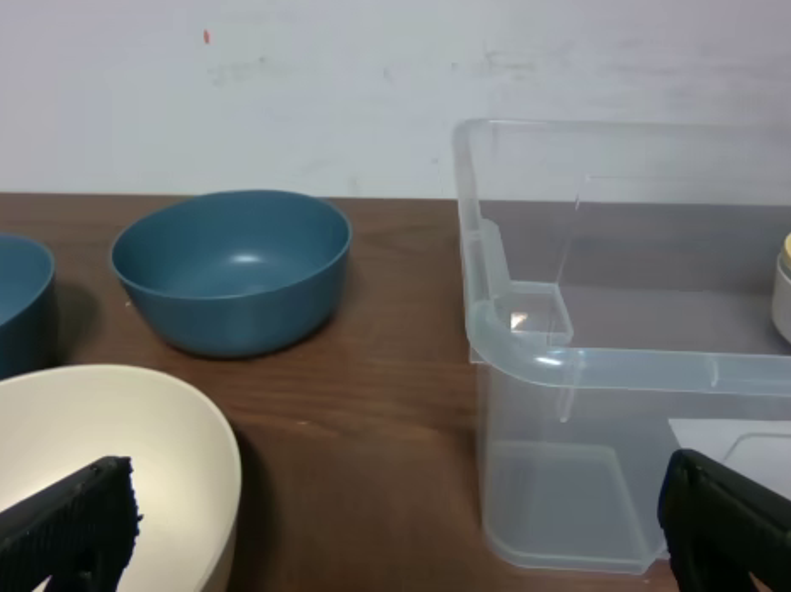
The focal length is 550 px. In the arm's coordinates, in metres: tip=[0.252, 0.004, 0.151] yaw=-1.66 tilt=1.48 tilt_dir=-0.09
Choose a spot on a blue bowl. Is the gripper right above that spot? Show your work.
Blue bowl: pixel (231, 260)
Where the gripper would land: below the image
Error right in the image ≈ -0.129 m
Error up in the image ≈ 0.352 m
Image right, in the arm's axes = (cos(yaw), sin(yaw)) = (cos(-1.66), sin(-1.66)) = (-0.089, -0.996)
Image up, in the arm's axes = (-sin(yaw), cos(yaw)) = (0.996, -0.089)
Move = error right × image right + error up × image up = -0.129 × (-0.089, -0.996) + 0.352 × (0.996, -0.089) = (0.362, 0.097) m
Goal = tip + move = (0.252, 0.004) + (0.362, 0.097) = (0.614, 0.101) m
Length of the move = √(0.362² + 0.097²) = 0.375 m
Lined up (within 0.02 m)? 0.375 ≥ 0.02, so no
